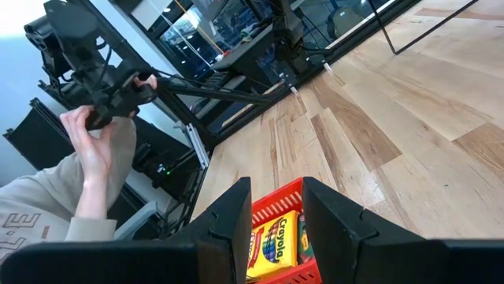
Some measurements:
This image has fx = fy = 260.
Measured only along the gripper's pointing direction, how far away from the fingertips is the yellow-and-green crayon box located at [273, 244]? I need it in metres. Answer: Approximately 0.118 metres.
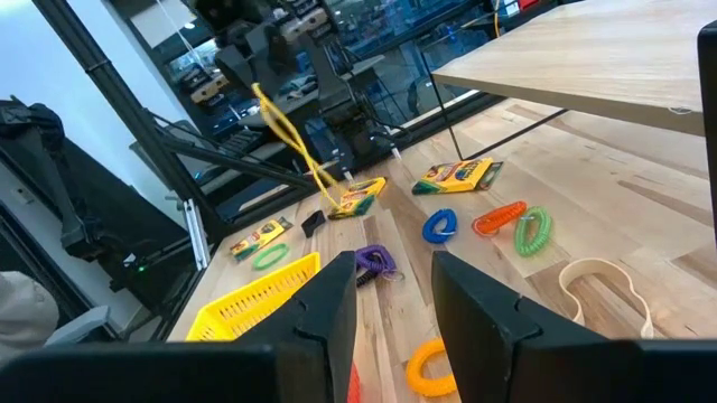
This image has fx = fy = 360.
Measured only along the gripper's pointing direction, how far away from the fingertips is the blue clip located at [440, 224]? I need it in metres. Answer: Approximately 0.303 metres.
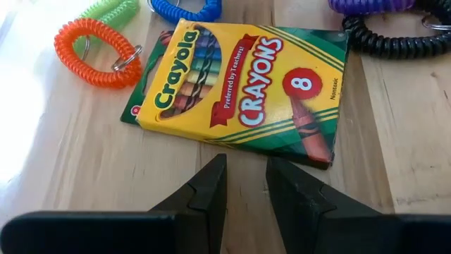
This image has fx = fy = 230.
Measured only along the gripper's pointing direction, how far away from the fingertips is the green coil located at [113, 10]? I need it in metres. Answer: Approximately 0.090 metres.
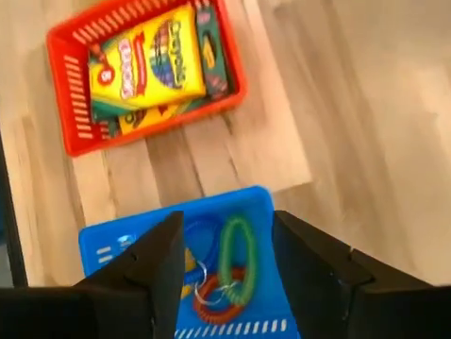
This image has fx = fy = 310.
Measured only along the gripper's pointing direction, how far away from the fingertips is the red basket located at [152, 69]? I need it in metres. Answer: Approximately 0.156 metres.
